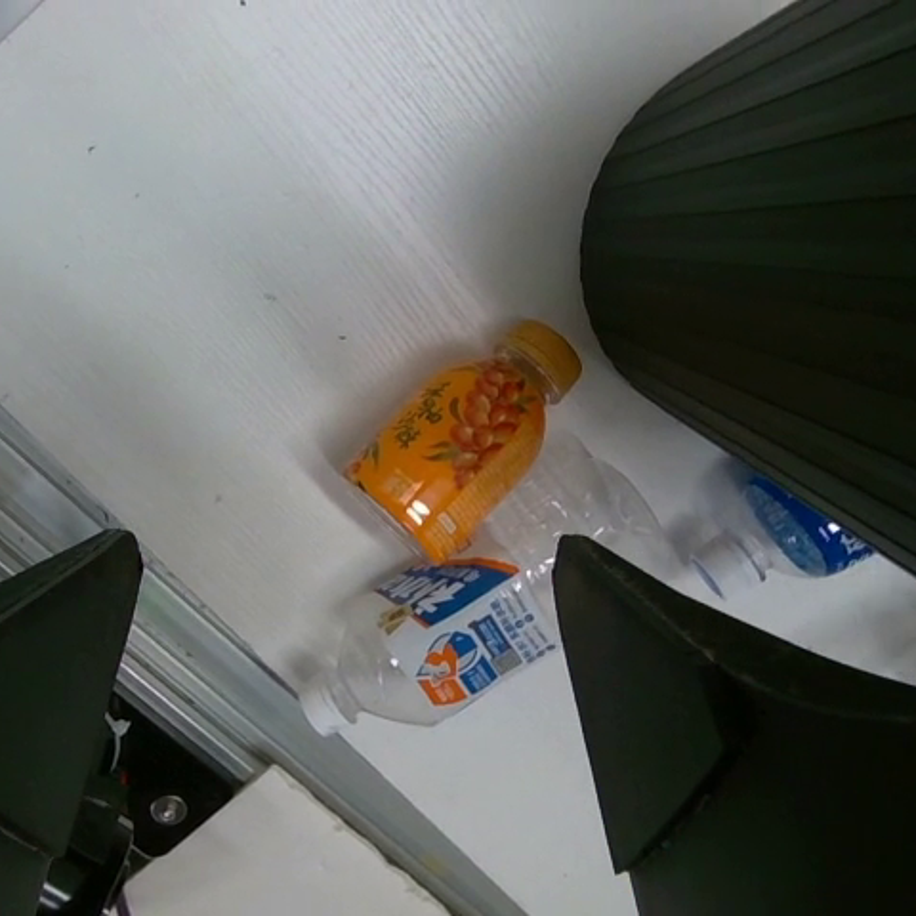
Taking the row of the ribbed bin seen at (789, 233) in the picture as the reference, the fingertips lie below it.
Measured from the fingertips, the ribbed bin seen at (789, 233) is 14.6 cm away.
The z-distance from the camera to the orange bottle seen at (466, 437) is 32.3 cm.
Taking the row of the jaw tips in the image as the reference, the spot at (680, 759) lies below it.
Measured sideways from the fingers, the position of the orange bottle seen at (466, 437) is 4.6 cm right.
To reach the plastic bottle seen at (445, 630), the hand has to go right.
